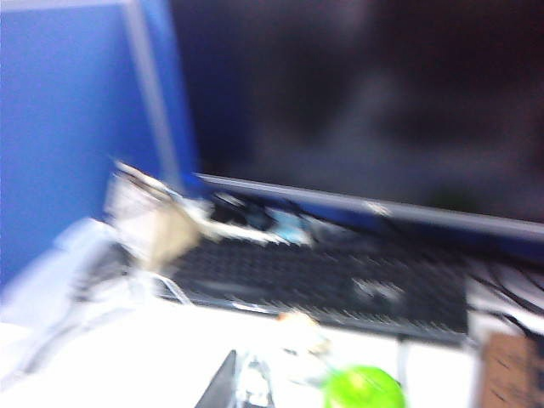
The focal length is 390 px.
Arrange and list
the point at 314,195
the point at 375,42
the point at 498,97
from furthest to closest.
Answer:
the point at 314,195
the point at 375,42
the point at 498,97

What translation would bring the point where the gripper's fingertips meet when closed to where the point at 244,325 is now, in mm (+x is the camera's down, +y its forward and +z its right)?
(127, 424, -35)

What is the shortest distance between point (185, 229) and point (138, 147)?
0.262 metres

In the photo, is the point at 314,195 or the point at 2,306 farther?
the point at 2,306

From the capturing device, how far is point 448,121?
40.0 cm

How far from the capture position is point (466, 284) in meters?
0.472

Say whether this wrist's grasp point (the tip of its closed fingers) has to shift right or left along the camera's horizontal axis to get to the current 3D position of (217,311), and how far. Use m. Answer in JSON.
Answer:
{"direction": "left", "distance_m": 0.076}

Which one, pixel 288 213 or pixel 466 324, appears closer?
pixel 466 324

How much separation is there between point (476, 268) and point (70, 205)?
68.3cm

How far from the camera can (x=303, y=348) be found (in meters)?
0.406

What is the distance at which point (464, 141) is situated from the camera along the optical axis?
0.402 m

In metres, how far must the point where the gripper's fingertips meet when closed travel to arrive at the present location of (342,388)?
0.288

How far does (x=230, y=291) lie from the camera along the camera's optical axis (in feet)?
1.761

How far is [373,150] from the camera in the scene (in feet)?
1.503

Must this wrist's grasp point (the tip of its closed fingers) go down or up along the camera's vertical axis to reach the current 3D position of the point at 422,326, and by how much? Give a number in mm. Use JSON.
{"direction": "down", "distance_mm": 104}

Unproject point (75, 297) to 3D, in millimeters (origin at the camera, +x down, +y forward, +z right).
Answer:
(149, 609, -316)

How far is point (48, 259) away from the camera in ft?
2.081

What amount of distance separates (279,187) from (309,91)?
15.0cm

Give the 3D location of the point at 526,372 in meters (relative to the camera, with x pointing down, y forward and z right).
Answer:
(0.164, 0.373, 0.241)

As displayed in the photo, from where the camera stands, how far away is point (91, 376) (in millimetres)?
471

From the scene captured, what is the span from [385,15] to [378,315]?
12.98 inches

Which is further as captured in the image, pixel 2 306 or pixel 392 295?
pixel 2 306

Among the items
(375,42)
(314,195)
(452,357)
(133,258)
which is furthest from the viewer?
(133,258)

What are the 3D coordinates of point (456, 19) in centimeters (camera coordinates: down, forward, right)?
(-16.6, 35.3, 16.4)

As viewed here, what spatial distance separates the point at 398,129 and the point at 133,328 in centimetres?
43.5

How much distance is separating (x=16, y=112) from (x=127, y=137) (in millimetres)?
209

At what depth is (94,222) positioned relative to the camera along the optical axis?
2.296 feet
